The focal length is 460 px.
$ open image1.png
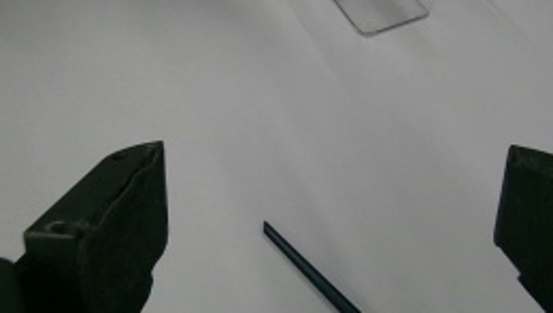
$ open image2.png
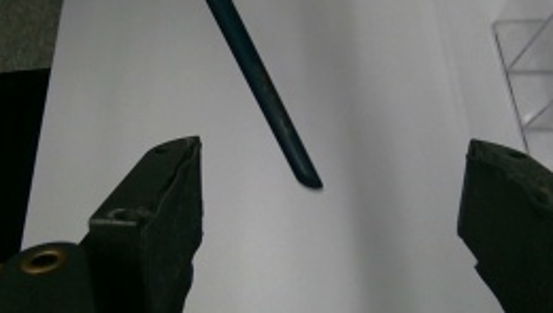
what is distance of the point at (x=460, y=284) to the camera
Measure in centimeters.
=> about 24.6 centimeters
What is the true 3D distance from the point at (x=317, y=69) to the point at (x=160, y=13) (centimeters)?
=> about 11.3 centimeters
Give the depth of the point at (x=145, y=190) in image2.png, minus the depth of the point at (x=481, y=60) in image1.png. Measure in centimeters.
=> -22.7 centimeters
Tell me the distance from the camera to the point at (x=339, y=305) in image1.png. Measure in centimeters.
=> about 22.4 centimeters
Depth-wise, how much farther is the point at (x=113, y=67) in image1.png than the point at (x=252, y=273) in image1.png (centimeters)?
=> about 6.9 centimeters
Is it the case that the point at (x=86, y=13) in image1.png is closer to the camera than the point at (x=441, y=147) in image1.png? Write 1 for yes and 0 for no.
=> 0
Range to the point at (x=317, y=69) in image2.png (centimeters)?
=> about 29.5 centimeters
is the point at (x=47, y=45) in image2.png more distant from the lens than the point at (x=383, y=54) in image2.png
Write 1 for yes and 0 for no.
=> 1
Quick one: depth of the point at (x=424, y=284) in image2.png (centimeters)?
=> about 24.6 centimeters
